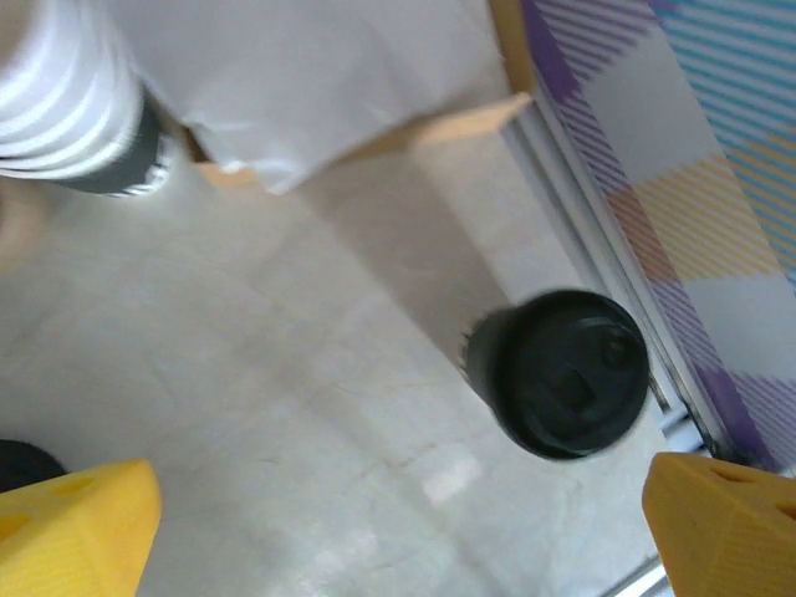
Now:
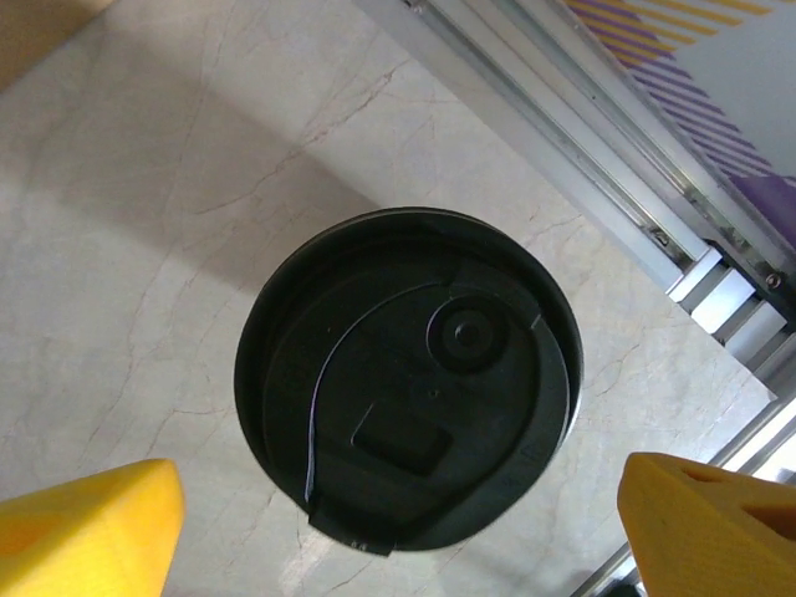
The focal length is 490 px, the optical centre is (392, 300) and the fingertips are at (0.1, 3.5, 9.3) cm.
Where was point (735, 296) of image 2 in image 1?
[691, 441]
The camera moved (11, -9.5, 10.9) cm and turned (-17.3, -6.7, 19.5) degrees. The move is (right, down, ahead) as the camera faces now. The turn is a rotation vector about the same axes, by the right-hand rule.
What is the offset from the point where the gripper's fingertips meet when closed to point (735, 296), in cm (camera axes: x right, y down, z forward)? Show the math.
Match in image 1: (691, 441)
Lens distortion: small
Without the rotation = (691, 441) rotated by (17.3, 6.7, -19.5) degrees = (779, 172)
Disparity in y = 172 − 296 = -124 px
Pixels from centre = 172 − 300 = -128 px
Depth = (focal length × move down − pixels from centre × move ahead) ÷ disparity = (490 × (-9.5) − (-128) × 10.9) ÷ (-124) = (-4655 − (-1395.2)) ÷ (-124) = -3259.8 ÷ (-124) = 26.3 cm
Right of the camera ≈ 18.7 cm
Down from the camera ≈ -0.2 cm
From the fingertips = (right, down, depth) − fingertips = (18.7, -0.2, 26.3) − (0.1, 3.5, 9.3) = (18.6, -3.7, 17.0) cm
Between the fingers? no
